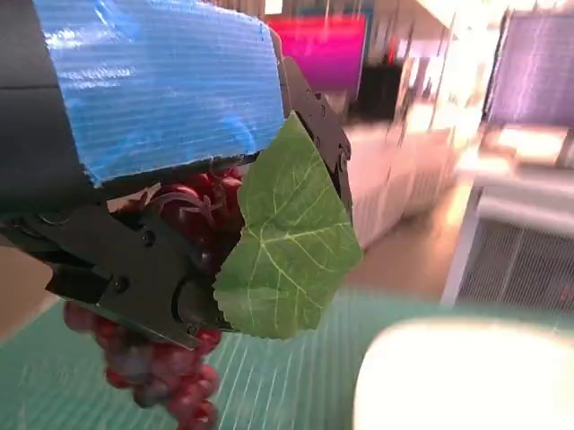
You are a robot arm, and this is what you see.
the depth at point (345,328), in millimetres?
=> Somewhere near 349 mm.
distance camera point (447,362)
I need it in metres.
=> 0.263 m or so.
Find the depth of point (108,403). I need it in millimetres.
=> Estimated at 243 mm.
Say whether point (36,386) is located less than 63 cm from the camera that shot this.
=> yes
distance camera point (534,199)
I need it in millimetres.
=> 1259 mm from the camera.
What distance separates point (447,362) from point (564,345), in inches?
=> ~3.7 in
